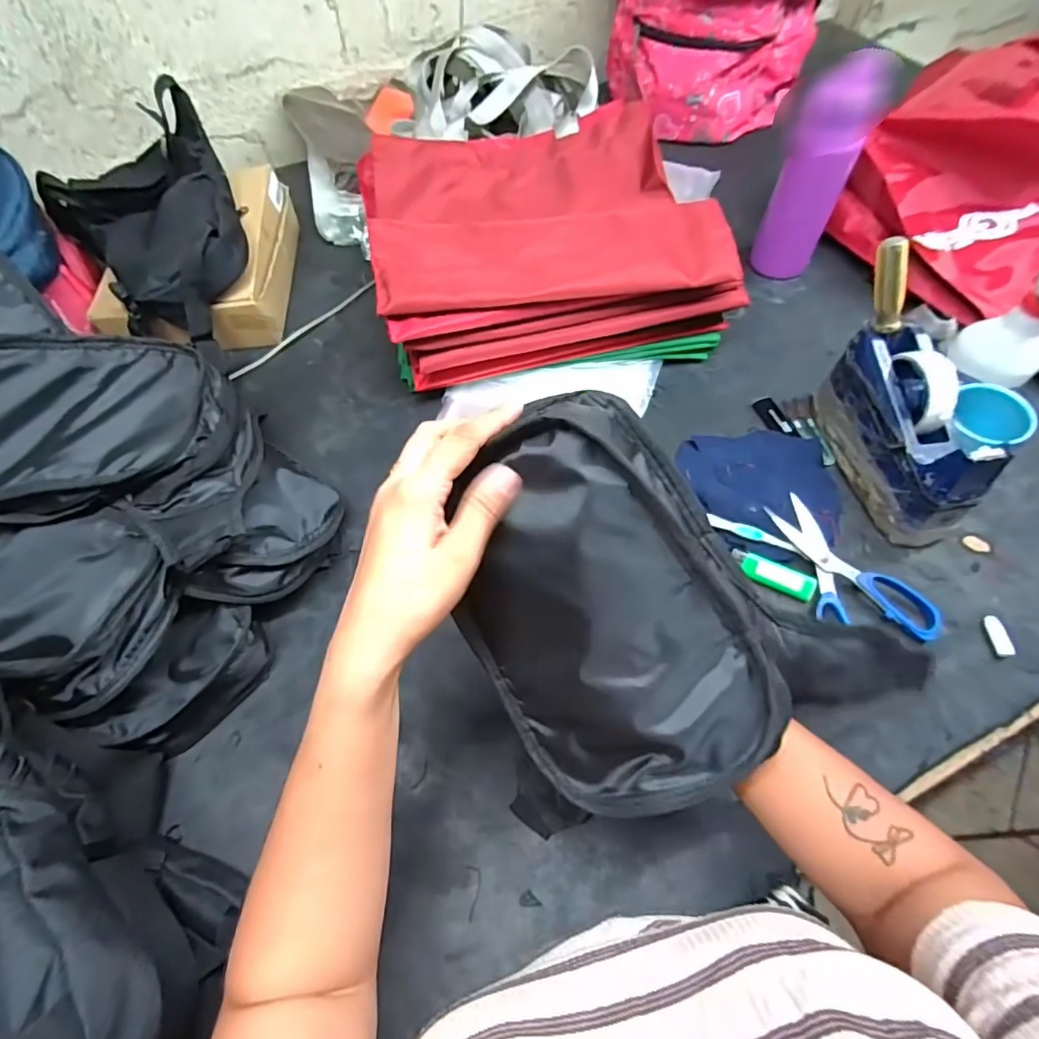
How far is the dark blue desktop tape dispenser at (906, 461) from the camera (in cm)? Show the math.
Edges: (838, 359), (965, 514)
Real span ~ 20.1 cm
Span in the image = sqrt((965 - 838)**2 + (514 - 359)**2) = 200 px
Focal length ~ 530 px
Depth = focal length * real span / span in the image = 530 * 20.1 / 200 = 53.3 cm
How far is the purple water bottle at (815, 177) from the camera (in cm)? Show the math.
Edges: (874, 47), (759, 275)
Real span ~ 32.5 cm
Span in the image = sqrt((874 - 759)**2 + (275 - 47)**2) = 255 px
Depth = focal length * real span / span in the image = 530 * 32.5 / 255 = 67.5 cm
